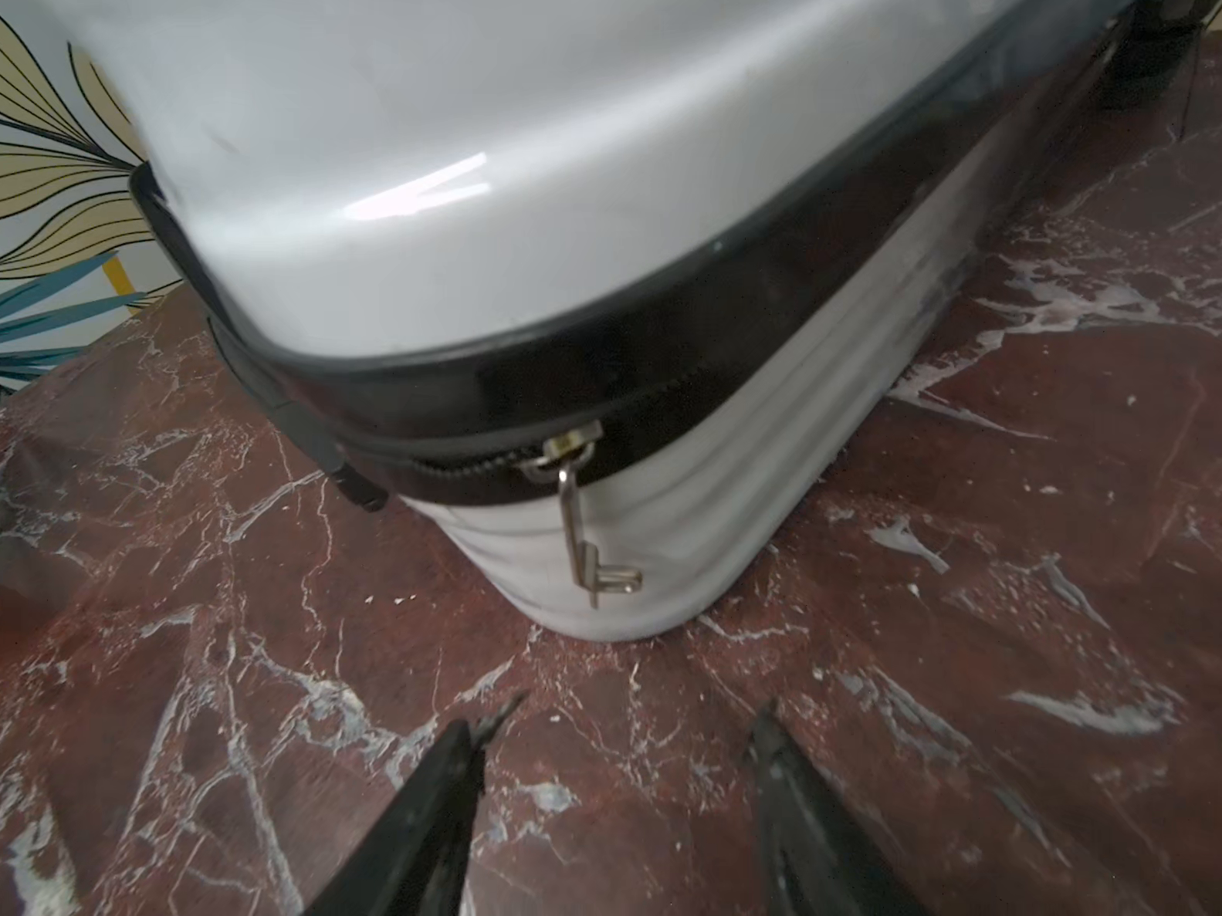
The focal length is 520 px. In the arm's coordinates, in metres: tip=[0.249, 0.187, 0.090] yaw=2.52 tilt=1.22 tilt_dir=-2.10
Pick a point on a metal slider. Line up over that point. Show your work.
Metal slider: at (571, 447)
Going straight down, the gripper lands at: (672, 826)
Gap right in the picture ≈ 0.002 m
Gap up in the picture ≈ 0.033 m
Picture right, in the arm's axes = (cos(yaw), sin(yaw)) = (cos(2.52), sin(2.52)) = (-0.813, 0.582)
Picture up, in the arm's axes = (-sin(yaw), cos(yaw)) = (-0.582, -0.813)
Move = gap right × picture right + gap up × picture up = 0.002 × (-0.813, 0.582) + 0.033 × (-0.582, -0.813) = (-0.021, -0.026) m
Goal = tip + move = (0.249, 0.187) + (-0.021, -0.026) = (0.228, 0.161) m
Length of the move = √((-0.021)² + (-0.026)²) = 0.033 m
Lined up before the move (within 0.02 m)? 0.033 ≥ 0.02, so no
